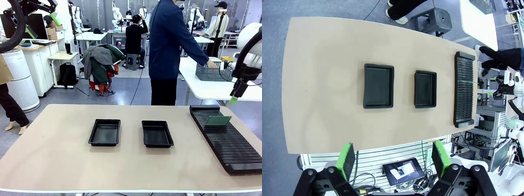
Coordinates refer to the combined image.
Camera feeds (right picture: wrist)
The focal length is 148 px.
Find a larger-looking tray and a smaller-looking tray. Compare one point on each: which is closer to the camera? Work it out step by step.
Larger-looking tray: pixel (379, 85), depth ≈ 66.0 cm
Smaller-looking tray: pixel (426, 88), depth ≈ 77.1 cm
Depths: 66.0 < 77.1
Closer: larger-looking tray
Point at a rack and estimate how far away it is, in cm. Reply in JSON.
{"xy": [464, 88], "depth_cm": 88.7}
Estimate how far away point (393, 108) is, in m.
0.700
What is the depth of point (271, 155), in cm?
109.7
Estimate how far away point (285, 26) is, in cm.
106.3
